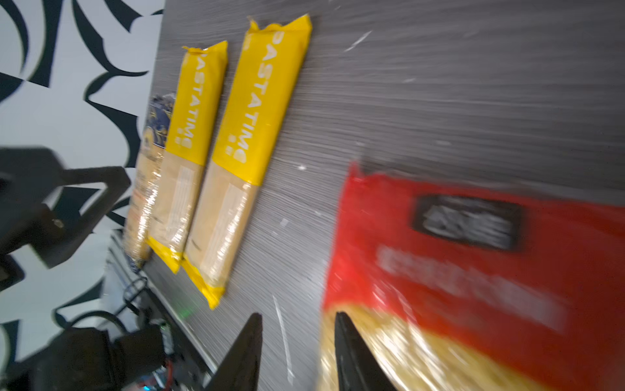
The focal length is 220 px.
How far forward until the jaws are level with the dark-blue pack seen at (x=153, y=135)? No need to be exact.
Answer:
approximately 29 centimeters
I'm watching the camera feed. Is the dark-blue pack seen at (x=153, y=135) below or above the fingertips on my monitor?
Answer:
above
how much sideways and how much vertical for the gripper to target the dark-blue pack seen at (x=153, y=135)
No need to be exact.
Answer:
24 centimeters left, 1 centimeter up
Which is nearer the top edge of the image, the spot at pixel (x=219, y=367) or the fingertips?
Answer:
the fingertips
